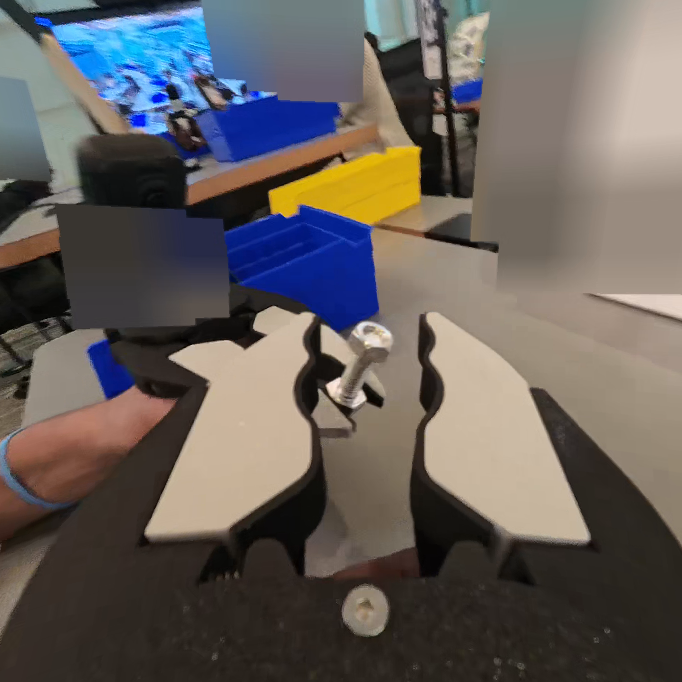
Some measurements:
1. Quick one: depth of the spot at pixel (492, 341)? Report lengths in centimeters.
35.6 cm
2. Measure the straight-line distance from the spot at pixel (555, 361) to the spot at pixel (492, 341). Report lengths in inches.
2.4 in
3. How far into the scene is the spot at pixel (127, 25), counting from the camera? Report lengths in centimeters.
312.4 cm
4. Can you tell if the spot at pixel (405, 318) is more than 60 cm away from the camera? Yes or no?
No
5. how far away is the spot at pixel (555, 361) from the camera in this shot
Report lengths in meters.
0.309 m
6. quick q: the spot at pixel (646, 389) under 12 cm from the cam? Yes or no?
No
